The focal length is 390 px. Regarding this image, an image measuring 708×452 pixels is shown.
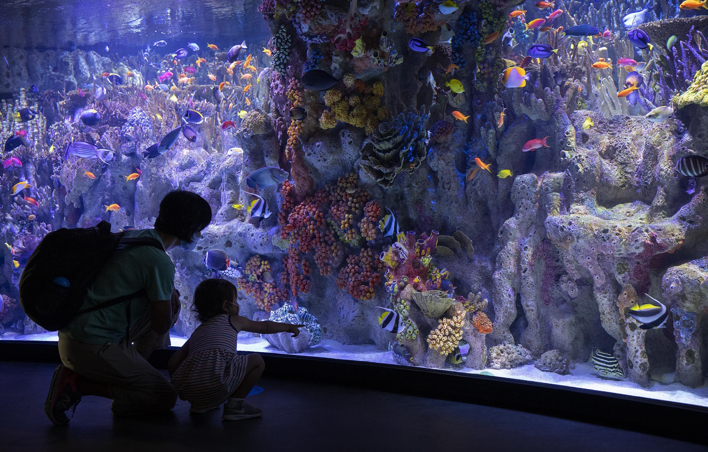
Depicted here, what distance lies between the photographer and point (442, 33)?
6.65 meters

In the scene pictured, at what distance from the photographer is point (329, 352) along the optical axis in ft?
20.0

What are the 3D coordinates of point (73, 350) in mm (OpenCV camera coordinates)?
(-1517, 674, 2113)

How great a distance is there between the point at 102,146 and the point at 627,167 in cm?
1104

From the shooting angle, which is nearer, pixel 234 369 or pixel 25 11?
pixel 234 369

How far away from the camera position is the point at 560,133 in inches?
244

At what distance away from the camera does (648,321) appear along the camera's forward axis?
3.93m

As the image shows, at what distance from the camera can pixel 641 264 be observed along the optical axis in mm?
4910

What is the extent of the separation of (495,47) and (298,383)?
5.96 meters

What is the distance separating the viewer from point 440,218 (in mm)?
6090

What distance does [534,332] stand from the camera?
225 inches

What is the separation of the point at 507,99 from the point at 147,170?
7950 mm

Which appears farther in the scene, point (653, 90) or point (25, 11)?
point (25, 11)

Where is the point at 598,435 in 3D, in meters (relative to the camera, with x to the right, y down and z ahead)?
(1.20, 1.03, 1.92)

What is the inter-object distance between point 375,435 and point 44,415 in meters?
1.98

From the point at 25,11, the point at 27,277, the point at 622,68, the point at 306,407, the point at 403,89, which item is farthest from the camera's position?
the point at 25,11

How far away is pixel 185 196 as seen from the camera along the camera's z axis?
2.27 meters

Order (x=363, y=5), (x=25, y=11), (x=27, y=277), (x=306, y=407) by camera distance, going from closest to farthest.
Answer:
(x=27, y=277), (x=306, y=407), (x=363, y=5), (x=25, y=11)

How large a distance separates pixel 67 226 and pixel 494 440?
12.2 m

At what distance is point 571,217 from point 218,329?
4.82 m

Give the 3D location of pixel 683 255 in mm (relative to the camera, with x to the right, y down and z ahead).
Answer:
(4138, 371, 4902)

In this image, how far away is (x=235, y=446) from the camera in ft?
5.91
